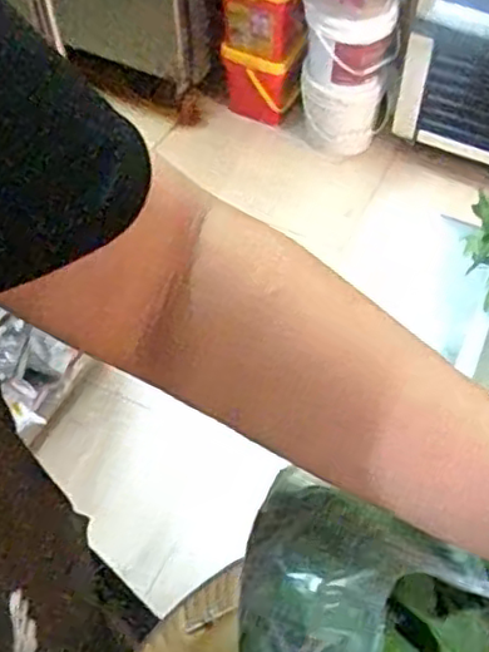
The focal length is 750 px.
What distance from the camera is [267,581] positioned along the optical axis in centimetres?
35.0

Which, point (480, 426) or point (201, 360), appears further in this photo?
point (201, 360)

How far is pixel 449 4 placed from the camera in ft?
5.71

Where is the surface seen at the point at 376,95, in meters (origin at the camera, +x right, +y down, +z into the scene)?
(0.334, -0.573, 1.901)

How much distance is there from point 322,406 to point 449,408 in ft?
0.18

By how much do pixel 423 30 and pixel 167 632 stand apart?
1.64 meters

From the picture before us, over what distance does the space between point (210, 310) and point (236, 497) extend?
1.31 metres

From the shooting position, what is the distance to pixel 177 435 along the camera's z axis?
5.418 feet

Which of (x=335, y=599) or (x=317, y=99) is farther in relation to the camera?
(x=317, y=99)

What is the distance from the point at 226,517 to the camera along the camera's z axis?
1.57m

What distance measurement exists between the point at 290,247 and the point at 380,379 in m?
0.07

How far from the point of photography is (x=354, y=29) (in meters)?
1.71

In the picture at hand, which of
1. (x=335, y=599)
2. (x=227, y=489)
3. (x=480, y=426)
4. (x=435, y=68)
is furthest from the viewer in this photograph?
(x=435, y=68)

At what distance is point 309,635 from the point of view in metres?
0.33

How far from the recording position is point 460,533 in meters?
0.32

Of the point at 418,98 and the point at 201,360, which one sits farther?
the point at 418,98

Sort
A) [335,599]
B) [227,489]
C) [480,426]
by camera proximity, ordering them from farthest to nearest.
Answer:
[227,489]
[335,599]
[480,426]

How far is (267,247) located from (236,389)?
2.59 inches

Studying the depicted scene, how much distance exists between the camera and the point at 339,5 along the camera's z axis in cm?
167.8

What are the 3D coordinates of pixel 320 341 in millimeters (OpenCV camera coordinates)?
(33, 7, 318)

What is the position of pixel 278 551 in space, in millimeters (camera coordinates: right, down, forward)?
(17, 109, 359)

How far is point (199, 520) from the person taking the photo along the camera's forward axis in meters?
1.56

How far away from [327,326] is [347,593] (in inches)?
4.85
